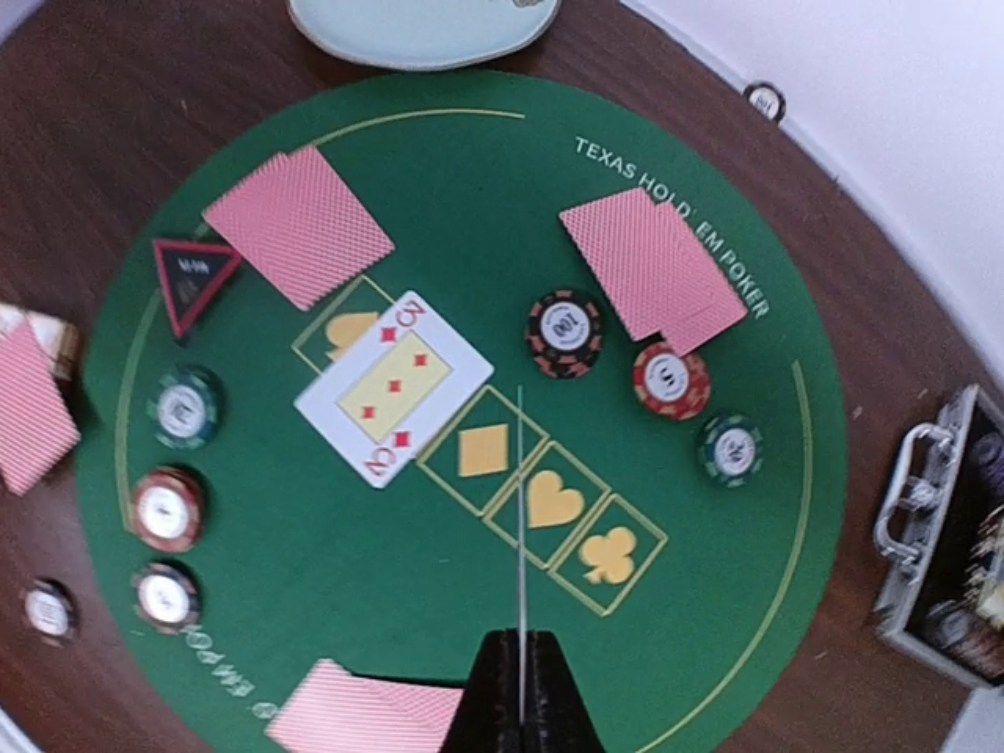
Query: Drawing a vertical line through the green chip at (730,451), how many of the card at (385,399) and the green chip at (730,451) lie strictly to its left in the picture: none or one?
Result: one
Query: To stack the green chip at (730,451) on top of the card at (385,399), which way across the picture must the green chip at (730,451) be moved, left or right?
Result: left
